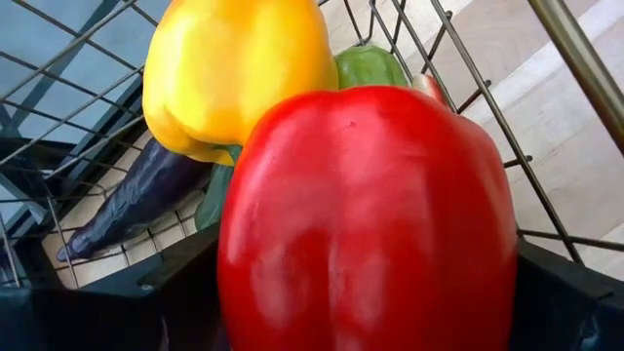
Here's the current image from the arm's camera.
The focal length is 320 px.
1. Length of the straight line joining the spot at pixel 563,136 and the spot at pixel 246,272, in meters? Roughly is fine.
about 0.19 meters
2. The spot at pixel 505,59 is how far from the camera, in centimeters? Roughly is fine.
about 18 centimeters
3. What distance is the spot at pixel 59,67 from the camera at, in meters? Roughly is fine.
about 0.27 meters
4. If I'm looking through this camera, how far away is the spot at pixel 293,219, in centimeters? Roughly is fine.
about 6 centimeters
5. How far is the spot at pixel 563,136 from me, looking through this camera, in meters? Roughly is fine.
about 0.17 meters
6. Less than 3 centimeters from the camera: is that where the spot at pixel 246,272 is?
nope
